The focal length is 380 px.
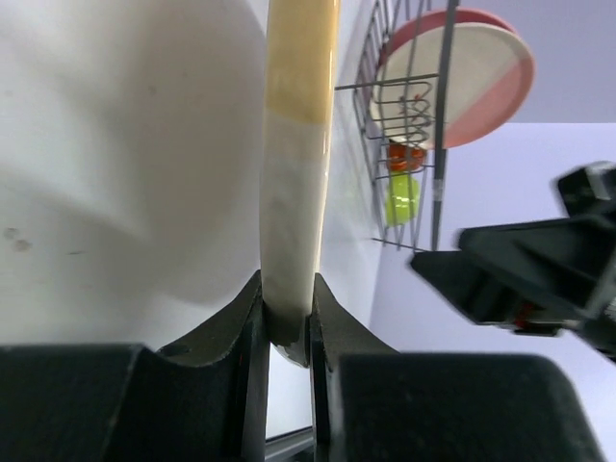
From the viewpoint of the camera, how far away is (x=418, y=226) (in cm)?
79.2

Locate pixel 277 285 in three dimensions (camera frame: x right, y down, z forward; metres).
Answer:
(-0.008, 0.014, 0.102)

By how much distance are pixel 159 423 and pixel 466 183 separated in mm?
923

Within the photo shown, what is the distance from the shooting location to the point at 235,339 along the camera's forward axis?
0.268 ft

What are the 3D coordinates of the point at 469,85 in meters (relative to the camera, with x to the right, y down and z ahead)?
(0.216, -0.197, 0.496)

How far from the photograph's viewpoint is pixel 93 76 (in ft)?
0.448

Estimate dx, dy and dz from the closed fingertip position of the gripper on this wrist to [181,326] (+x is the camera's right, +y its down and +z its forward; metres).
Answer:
(-0.060, 0.032, 0.049)

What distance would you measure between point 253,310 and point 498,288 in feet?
0.915

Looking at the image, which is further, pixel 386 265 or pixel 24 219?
pixel 386 265

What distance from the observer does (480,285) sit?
0.317 meters

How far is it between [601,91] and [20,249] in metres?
0.979

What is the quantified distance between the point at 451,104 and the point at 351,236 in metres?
0.230

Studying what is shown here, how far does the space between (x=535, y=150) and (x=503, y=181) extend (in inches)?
4.05

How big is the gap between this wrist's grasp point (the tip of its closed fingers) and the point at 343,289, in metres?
0.383

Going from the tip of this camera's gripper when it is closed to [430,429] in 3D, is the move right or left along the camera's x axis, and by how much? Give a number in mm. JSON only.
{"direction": "right", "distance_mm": 16}

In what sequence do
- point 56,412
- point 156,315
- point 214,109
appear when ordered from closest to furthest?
point 56,412 → point 156,315 → point 214,109

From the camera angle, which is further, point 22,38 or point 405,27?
point 405,27

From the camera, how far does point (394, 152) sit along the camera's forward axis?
619 mm

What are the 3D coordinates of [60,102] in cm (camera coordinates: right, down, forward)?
(-8.3, -4.4, 12.6)

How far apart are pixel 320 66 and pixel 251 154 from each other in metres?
0.179

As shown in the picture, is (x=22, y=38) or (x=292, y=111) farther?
(x=22, y=38)

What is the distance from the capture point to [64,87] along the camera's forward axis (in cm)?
12.7

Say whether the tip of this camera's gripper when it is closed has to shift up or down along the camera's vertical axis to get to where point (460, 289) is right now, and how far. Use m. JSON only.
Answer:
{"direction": "down", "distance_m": 0.029}

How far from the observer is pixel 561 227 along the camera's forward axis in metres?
0.232

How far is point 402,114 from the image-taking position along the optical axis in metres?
0.528

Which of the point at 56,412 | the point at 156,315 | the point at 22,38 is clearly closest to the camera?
the point at 56,412

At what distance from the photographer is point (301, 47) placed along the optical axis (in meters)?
0.075
